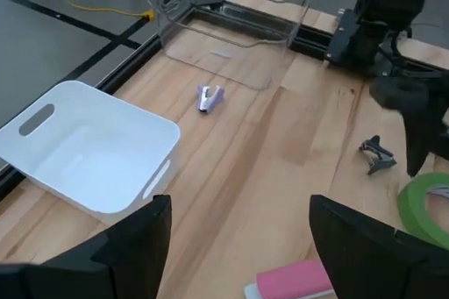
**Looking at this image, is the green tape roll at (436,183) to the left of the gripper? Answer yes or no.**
no

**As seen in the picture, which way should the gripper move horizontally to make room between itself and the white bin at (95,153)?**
right

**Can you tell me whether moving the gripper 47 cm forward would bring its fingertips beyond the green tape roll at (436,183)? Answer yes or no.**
yes

